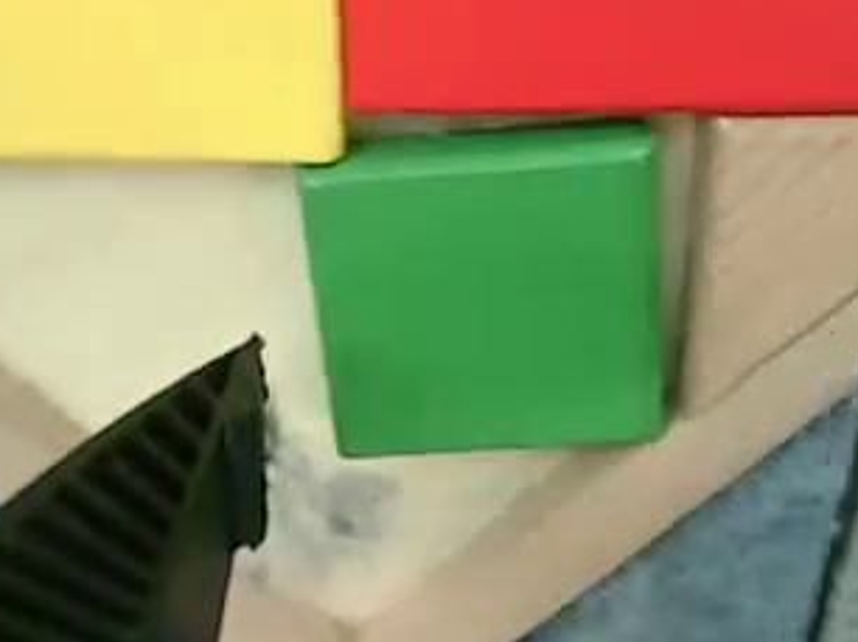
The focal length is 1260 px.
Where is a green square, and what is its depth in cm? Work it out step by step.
Position in the image: (483, 259)
Endpoints: (317, 302), (656, 279)
Apparent size = √((656 − 317)² + (302 − 279)²) = 340 px
True size ≈ 3.4 cm
Depth = focal length × true size ÷ apparent size = 1260 × 3.4 ÷ 340 = 12.6 cm
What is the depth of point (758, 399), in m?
0.13
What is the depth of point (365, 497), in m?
0.14
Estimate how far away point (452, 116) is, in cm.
12.2
